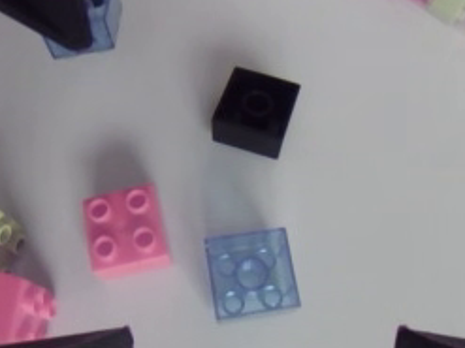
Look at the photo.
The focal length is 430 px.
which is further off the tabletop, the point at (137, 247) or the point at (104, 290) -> point at (137, 247)
